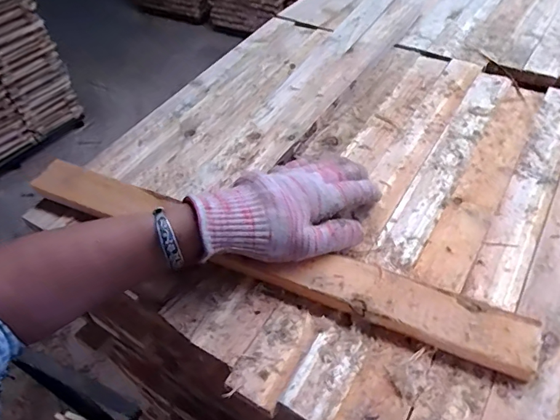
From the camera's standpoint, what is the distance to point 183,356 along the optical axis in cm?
41.4

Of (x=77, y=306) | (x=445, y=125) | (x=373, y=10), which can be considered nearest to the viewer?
(x=77, y=306)

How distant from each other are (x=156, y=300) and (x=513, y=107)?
0.449 m

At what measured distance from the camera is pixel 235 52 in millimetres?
659

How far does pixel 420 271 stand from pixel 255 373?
162mm

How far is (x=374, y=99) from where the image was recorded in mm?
550

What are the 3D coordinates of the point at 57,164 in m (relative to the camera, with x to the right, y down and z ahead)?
(-0.235, -0.048, 0.470)

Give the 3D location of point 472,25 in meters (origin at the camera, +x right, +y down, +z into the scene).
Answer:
(0.285, -0.272, 0.657)

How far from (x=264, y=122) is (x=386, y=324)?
28.9 cm

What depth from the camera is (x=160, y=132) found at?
1.764ft

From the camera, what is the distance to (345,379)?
32.6cm

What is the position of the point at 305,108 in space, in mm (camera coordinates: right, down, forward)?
(31, -122, 535)

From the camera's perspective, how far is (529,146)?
1.557 ft

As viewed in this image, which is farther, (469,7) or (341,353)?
(469,7)

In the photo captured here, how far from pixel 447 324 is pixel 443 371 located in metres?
0.033

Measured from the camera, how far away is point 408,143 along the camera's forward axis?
49.4cm

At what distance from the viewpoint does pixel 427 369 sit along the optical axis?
0.323 m

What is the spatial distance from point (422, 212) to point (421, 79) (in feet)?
0.745

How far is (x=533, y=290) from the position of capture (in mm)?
362

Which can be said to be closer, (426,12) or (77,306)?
(77,306)

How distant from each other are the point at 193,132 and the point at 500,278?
36.1 centimetres

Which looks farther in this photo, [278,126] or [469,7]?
[469,7]

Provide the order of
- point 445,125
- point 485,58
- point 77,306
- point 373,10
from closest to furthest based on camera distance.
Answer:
point 77,306, point 445,125, point 485,58, point 373,10
